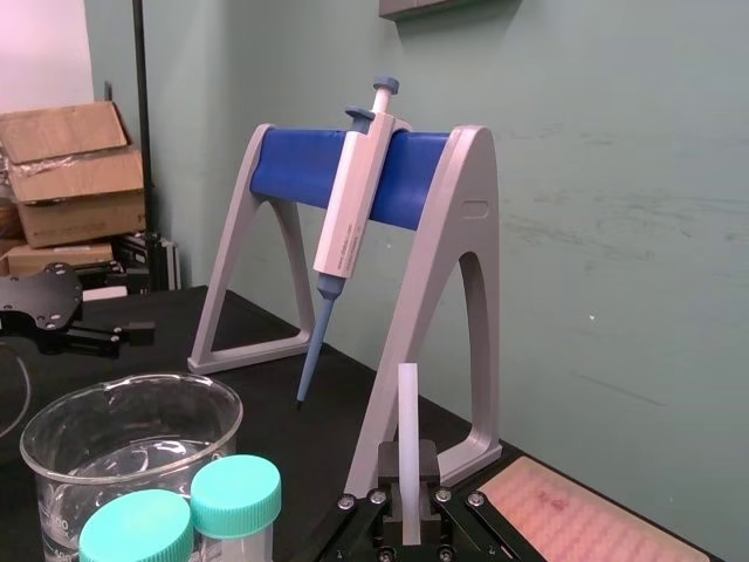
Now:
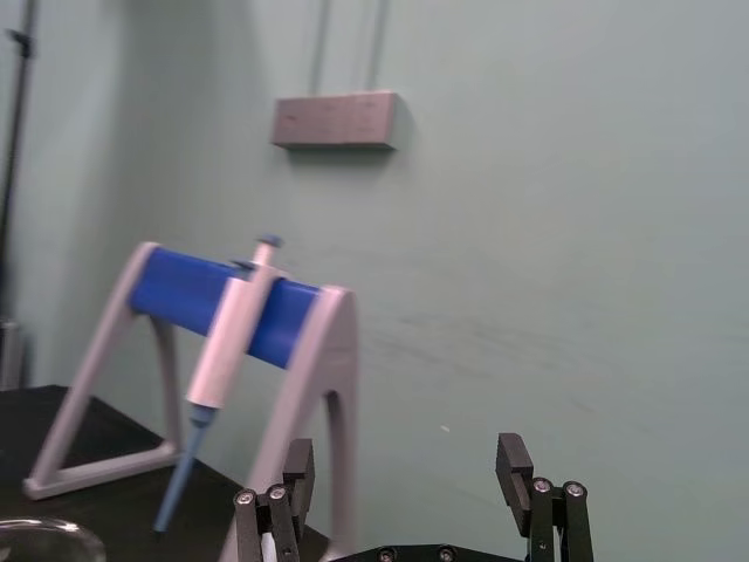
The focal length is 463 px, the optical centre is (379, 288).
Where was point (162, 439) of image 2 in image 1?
[299, 330]
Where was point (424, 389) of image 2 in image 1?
[566, 275]
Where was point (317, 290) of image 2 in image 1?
[448, 135]
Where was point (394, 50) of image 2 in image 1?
out of view
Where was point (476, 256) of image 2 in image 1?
[634, 110]
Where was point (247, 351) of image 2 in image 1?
[370, 216]
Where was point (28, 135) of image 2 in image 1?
[155, 63]
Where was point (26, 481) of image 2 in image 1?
[188, 360]
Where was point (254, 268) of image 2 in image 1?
[371, 118]
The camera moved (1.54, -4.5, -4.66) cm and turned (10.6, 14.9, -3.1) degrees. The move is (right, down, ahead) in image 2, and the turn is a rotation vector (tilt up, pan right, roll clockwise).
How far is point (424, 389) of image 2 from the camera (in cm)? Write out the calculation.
Same point in image 1: (566, 275)
Lens distortion: small
Without the rotation = (566, 275) rotated by (-10.6, -14.9, 3.1) degrees = (436, 366)
Shift in y = 366 - 389 = -23 px
Pixels from centre = 366 - 288 = 78 px
Depth = (focal length * move down - pixels from centre * move ahead) / shift = (463 * (-4.5) - 78 * (-4.66)) / (-23) = (-2083.5 - (-363.48)) / (-23) = -1720.02 / (-23) = 74.8 cm
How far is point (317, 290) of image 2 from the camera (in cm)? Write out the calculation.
Same point in image 1: (448, 135)
Lens distortion: small
Without the rotation = (448, 135) rotated by (-10.6, -14.9, 3.1) degrees = (332, 227)
Shift in y = 227 - 290 = -63 px
Pixels from centre = 227 - 288 = -61 px
Depth = (focal length * move down - pixels from centre * move ahead) / shift = (463 * (-4.5) - (-61) * (-4.66)) / (-63) = (-2083.5 - 284.26) / (-63) = -2367.76 / (-63) = 37.6 cm
